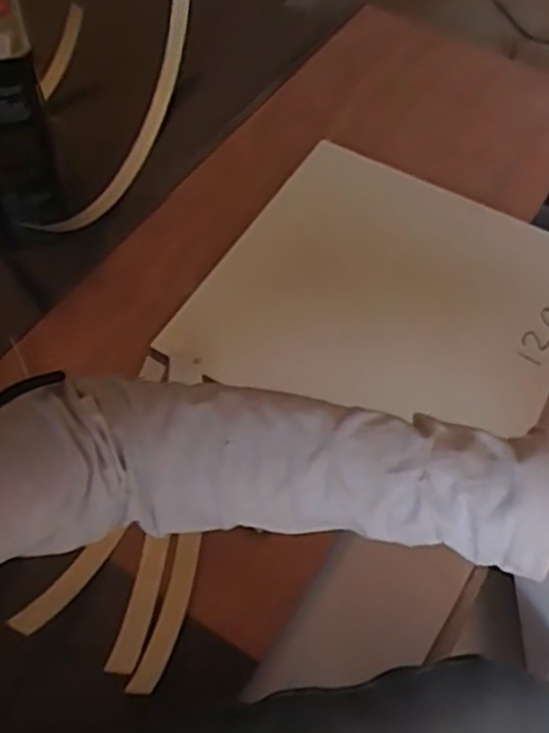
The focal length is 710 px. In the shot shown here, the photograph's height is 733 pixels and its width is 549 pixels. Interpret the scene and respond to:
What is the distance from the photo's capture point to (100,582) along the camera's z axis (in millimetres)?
636

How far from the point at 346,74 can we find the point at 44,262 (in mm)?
517

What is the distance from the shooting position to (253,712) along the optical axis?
458mm

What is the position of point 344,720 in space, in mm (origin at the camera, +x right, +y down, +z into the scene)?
(44, 222, 438)

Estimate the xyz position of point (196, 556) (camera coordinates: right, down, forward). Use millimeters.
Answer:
(-72, 175, 652)

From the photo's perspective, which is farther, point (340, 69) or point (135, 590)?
point (340, 69)

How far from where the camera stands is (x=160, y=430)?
1.195 feet

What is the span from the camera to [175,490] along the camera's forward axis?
14.55 inches

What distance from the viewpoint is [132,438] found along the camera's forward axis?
1.191 feet

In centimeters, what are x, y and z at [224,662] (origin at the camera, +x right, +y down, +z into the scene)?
(-4.3, 25.6, 60.6)

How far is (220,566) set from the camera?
2.161ft

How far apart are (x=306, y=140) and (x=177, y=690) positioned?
712 millimetres

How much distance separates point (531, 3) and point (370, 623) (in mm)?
1764

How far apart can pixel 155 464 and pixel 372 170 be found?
0.656 meters

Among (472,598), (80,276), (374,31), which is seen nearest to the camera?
(472,598)

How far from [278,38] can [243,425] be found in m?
0.897

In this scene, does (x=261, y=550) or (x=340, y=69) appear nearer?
(x=261, y=550)

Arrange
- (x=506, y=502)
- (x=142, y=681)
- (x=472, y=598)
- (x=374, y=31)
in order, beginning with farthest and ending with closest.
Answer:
1. (x=374, y=31)
2. (x=472, y=598)
3. (x=142, y=681)
4. (x=506, y=502)

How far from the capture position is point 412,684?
45.8 centimetres

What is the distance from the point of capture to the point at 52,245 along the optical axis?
0.850m

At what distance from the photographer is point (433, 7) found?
72.87 inches

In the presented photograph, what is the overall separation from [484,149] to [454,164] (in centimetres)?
4.7

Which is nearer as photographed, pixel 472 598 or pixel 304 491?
pixel 304 491
